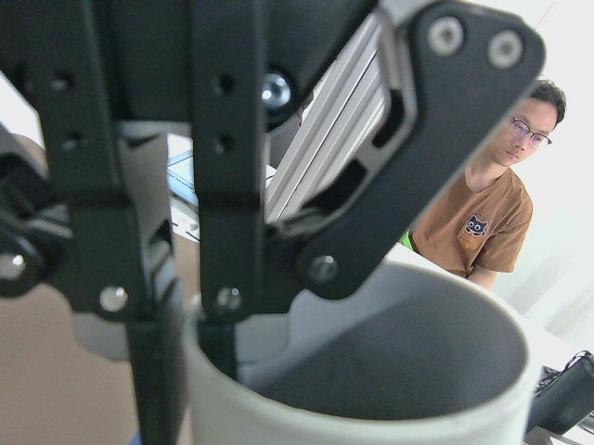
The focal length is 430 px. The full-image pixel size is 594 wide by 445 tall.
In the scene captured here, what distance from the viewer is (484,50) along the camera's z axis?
70 millimetres

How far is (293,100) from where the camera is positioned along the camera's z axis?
3.12 inches

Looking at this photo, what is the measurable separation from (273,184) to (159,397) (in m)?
0.406

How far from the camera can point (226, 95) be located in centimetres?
7.5

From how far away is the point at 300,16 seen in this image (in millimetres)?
74

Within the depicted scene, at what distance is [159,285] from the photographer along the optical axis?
9.6 centimetres

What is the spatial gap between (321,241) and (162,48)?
0.045 metres

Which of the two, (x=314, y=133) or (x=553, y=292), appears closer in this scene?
(x=314, y=133)

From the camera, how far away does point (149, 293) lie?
0.092 m

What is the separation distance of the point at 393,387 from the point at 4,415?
305mm

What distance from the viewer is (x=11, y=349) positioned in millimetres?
352

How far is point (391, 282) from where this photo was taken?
0.482 feet

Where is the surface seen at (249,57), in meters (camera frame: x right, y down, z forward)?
(-0.008, -0.028, 0.073)

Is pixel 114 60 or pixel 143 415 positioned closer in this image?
pixel 114 60

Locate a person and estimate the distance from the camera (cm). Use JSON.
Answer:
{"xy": [474, 223], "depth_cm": 146.7}

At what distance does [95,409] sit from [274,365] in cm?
26.6

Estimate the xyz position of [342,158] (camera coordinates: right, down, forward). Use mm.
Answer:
(49, -69, 473)

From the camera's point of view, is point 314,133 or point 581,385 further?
point 581,385
